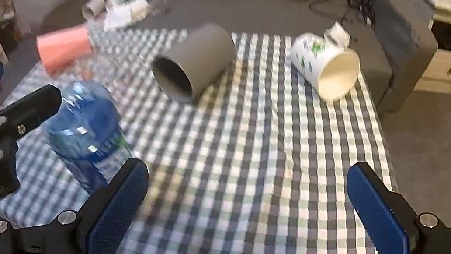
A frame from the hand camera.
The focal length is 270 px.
For someone standing across from the camera and looking straight back at it, is the grey cup at (191, 65) to the left or right of the white printed paper cup at (330, 67)? Format: JSON
Answer:
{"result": "right"}
The white printed paper cup at (330, 67) would fall on which page of a book spread, left or right, if the image is printed mirrored? Format: JSON
Answer:
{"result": "left"}
In a depth visualization where nearer surfaces are drawn brighter, which would appear brighter, the blue soda bottle at (84, 132) or the grey cup at (191, 65)? Format: JSON
Answer:
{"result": "the blue soda bottle"}
If an object sitting exactly at the photo's centre swapped places with the blue soda bottle at (84, 132), which way would that object move, right or left? Format: JSON
Answer:
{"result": "left"}
Cropping away the upper part of the picture bit by bit, which of the blue soda bottle at (84, 132) or the white printed paper cup at (330, 67) is the last to remain? Format: JSON
Answer:
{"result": "the blue soda bottle"}
If the blue soda bottle at (84, 132) were knocked directly away from the grey cup at (191, 65), would it slide toward the left or right edge of the picture? Format: JSON
Answer:
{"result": "left"}
